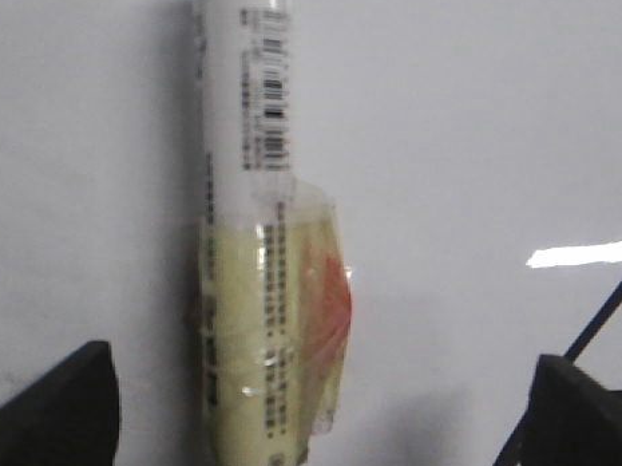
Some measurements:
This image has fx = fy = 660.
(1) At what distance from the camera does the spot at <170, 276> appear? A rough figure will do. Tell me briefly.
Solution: It's about 11 cm away.
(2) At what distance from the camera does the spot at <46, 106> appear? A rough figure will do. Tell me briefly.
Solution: It's about 10 cm away.
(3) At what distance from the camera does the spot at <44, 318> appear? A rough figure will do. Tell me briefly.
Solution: It's about 11 cm away.
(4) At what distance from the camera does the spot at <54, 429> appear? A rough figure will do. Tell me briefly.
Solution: It's about 9 cm away.
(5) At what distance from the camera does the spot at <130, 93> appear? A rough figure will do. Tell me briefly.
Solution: It's about 10 cm away.
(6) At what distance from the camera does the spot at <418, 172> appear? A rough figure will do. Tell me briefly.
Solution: It's about 12 cm away.
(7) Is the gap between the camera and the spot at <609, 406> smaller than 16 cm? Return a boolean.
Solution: True
